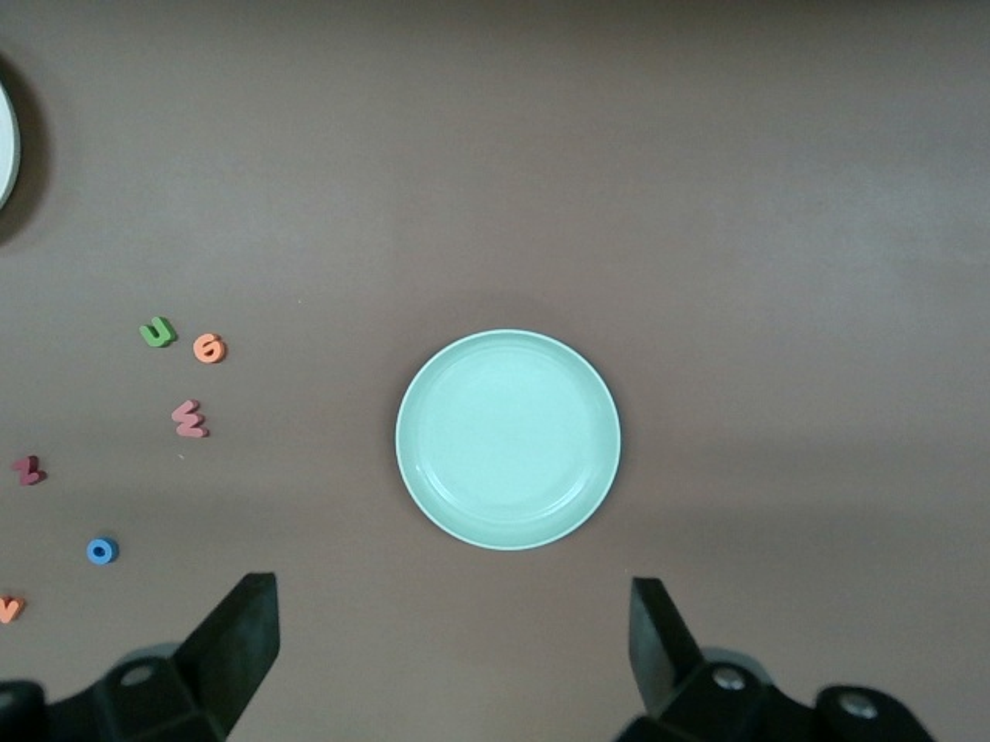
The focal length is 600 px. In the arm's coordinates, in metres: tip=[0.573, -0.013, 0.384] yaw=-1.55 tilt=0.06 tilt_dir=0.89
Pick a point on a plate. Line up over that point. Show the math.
Plate: pixel (506, 428)
Spot straight below the gripper: (501, 406)
Offset right in the image ≈ 0.004 m
Offset up in the image ≈ -0.021 m
Image right, in the arm's axes = (cos(yaw), sin(yaw)) = (cos(-1.55), sin(-1.55)) = (0.021, -1.000)
Image up, in the arm's axes = (-sin(yaw), cos(yaw)) = (1.000, 0.021)
Move = offset right × image right + offset up × image up = 0.004 × (0.021, -1.000) + (-0.021) × (1.000, 0.021) = (-0.021, -0.004) m
New position = tip + move = (0.573, -0.013) + (-0.021, -0.004) = (0.552, -0.017) m
Length of the move = √((-0.021)² + (-0.004)²) = 0.021 m
Already lined up (within 0.02 m)? 0.021 ≥ 0.02, so no
